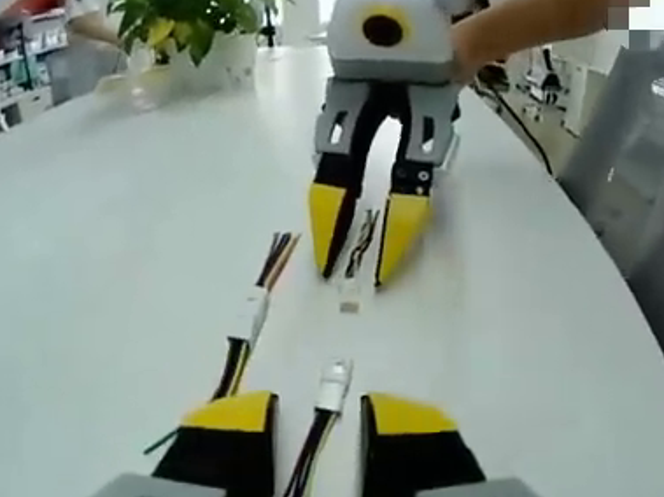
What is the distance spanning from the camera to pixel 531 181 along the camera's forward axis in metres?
0.305

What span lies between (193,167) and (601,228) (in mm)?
385

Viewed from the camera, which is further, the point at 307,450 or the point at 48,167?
the point at 48,167

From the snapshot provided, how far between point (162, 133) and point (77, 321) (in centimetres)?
36.2

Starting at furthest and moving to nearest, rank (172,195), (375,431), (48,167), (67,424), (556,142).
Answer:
(556,142)
(48,167)
(172,195)
(67,424)
(375,431)

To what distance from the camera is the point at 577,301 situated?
0.174 meters

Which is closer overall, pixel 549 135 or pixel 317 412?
pixel 317 412

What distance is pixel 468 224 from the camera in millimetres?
245

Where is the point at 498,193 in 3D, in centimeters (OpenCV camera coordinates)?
(13.9, -4.4, 28.3)

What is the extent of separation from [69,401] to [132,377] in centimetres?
3.5

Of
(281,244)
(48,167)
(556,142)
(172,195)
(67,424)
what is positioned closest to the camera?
(67,424)

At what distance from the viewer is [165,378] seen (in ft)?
0.476

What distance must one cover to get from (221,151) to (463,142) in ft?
0.888

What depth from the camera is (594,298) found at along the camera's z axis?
0.573ft

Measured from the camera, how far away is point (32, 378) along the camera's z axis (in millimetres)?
132

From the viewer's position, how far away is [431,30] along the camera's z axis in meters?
0.171

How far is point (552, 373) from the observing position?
0.139 meters

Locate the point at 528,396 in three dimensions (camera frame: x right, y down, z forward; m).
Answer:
(0.083, 0.064, 0.132)

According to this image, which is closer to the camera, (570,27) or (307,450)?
(307,450)

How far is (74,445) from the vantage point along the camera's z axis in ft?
0.358

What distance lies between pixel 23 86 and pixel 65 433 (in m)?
4.775

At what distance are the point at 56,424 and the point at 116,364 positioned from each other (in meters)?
0.044

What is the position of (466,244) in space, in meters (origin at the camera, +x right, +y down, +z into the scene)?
(0.086, -0.002, 0.226)
